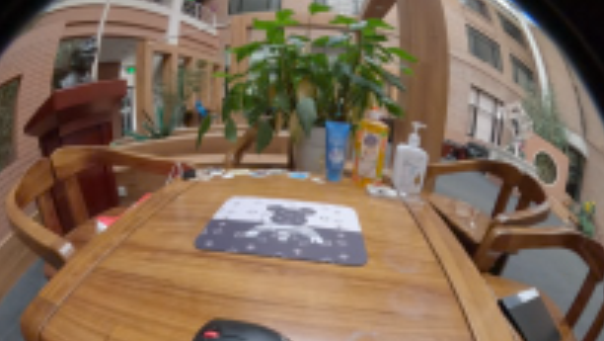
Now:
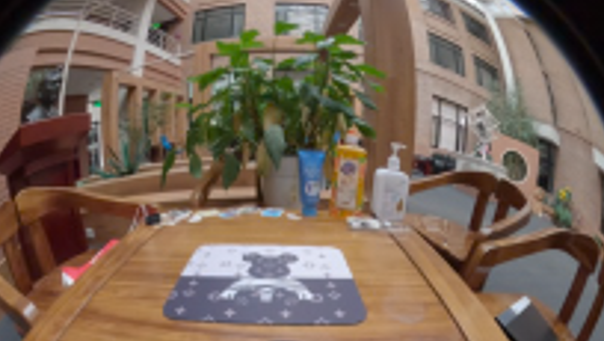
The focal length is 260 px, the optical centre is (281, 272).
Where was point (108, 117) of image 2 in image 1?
[142, 82]
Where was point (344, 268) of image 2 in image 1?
[355, 223]
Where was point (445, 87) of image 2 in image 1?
[483, 79]
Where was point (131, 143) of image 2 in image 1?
[166, 108]
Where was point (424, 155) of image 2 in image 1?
[460, 143]
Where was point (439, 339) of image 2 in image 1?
[430, 291]
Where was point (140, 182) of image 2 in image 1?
[175, 144]
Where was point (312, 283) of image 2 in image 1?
[324, 231]
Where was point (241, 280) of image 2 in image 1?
[263, 224]
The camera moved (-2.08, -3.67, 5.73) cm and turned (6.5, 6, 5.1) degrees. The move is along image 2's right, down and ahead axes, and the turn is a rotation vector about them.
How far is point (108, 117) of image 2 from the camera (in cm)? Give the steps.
Match in image 1: (142, 82)
Lens distortion: too large to triangulate
Estimated depth ≈ 374.6 cm
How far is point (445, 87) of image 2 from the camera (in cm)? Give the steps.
Match in image 1: (483, 79)
Lens distortion: too large to triangulate
Estimated depth ≈ 488.7 cm
